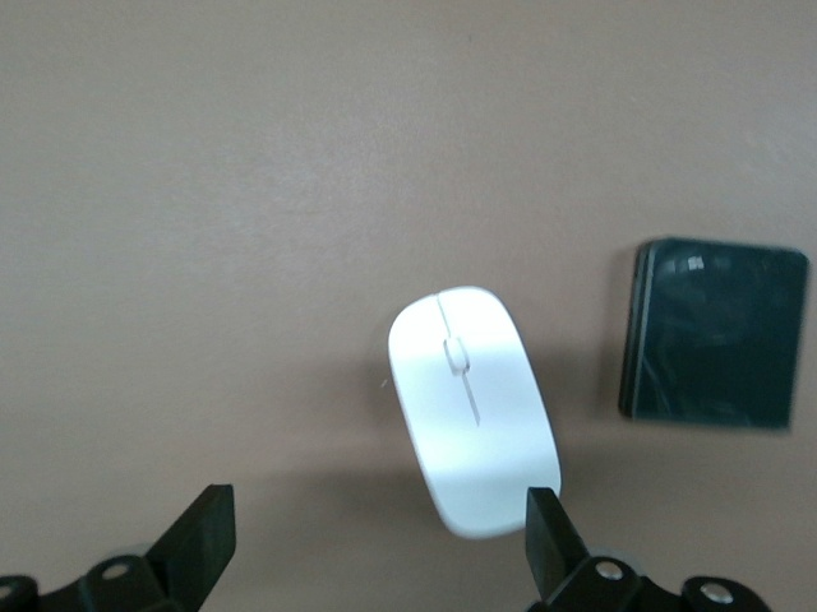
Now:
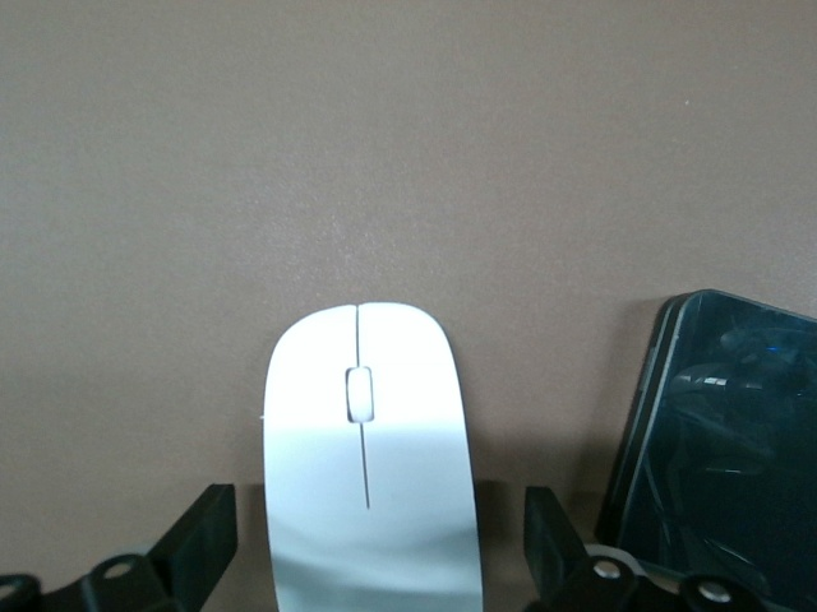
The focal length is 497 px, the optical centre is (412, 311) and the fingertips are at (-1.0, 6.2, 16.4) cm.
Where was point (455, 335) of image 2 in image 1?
[503, 300]
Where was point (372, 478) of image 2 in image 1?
[477, 406]
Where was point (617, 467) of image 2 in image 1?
[625, 363]
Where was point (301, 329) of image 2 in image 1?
[405, 320]
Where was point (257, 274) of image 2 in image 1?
[356, 288]
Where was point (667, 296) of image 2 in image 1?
[639, 243]
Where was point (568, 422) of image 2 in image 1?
[588, 341]
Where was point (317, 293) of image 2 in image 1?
[402, 292]
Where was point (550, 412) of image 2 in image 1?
[576, 337]
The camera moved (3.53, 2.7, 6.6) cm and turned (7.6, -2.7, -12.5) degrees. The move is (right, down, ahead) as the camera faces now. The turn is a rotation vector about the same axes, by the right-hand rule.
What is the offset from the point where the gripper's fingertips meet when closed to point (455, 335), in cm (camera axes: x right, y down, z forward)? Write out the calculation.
In image 1: (503, 300)
Lens distortion: small
With the camera's turn undone = (503, 300) rotated by (-7.6, 2.7, 12.5) degrees = (521, 389)
Disparity in x = 521 - 455 = 66 px
Pixels from centre = 521 - 412 = 109 px
Depth = (focal length * move right - pixels from centre * move ahead) / disparity = (497 * 3.53 - 109 * 6.6) / 66 = (1754.41 - 719.4) / 66 = 1035.01 / 66 = 15.7 cm
Right of the camera = (x - centre x) * depth / focal length = (455 - 412) * 15.7 / 497 = 1.4 cm
Down from the camera = (y - centre y) * depth / focal length = (335 - 311) * 15.7 / 497 = 0.8 cm
Offset = (right, down, depth) - fingertips = (1.4, 0.8, 15.7) - (-1.0, 6.2, 16.4) = (2.4, -5.4, -0.7) cm
Would the fingertips close on that exact spot? no
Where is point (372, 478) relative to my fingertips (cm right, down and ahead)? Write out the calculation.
In image 1: (477, 406)
Lens distortion: small
With the camera's turn undone = (477, 406) rotated by (-7.6, 2.7, 12.5) degrees = (473, 492)
Disparity in x = 473 - 372 = 101 px
Pixels from centre = 473 - 412 = 61 px
Depth = (focal length * move right - pixels from centre * move ahead) / disparity = (497 * 3.53 - 61 * 6.6) / 101 = (1754.41 - 402.6) / 101 = 1351.81 / 101 = 13.4 cm
Right of the camera = (x - centre x) * depth / focal length = (372 - 412) * 13.4 / 497 = -1.1 cm
Down from the camera = (y - centre y) * depth / focal length = (478 - 311) * 13.4 / 497 = 4.5 cm
Offset = (right, down, depth) - fingertips = (-1.1, 4.5, 13.4) - (-1.0, 6.2, 16.4) = (-0.1, -1.7, -3.0) cm
Would the fingertips close on that exact spot? no
